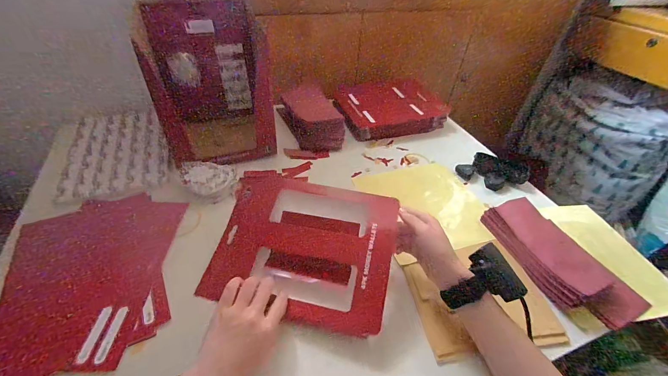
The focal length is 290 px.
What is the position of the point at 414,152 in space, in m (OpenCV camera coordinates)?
(0.191, -0.083, 0.681)

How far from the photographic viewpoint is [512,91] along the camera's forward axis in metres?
1.309

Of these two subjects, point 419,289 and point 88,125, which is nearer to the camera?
point 419,289

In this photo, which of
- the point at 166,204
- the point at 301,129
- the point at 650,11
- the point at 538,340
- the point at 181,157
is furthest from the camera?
the point at 650,11

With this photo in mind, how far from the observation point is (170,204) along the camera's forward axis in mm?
519

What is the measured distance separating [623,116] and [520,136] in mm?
342

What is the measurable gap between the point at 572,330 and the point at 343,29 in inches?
29.32

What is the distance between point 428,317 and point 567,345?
189 millimetres

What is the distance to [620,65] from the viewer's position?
1044mm

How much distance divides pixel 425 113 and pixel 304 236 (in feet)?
1.715

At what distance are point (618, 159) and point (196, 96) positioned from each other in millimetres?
1455

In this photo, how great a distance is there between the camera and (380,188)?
59.9cm

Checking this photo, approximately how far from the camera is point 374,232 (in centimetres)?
40.5

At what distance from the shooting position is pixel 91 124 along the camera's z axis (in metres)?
0.635

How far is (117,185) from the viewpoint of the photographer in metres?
0.521

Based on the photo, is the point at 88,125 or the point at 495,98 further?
the point at 495,98

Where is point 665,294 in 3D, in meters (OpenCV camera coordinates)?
(0.547, 0.175, 0.473)

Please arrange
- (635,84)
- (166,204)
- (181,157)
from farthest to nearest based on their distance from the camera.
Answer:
(635,84), (181,157), (166,204)

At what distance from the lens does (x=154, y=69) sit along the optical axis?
0.590 m

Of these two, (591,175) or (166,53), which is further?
(591,175)

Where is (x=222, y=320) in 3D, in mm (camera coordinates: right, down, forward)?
(-122, 146, 318)

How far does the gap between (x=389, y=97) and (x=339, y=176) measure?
12.28 inches

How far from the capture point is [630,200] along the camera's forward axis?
1123 millimetres
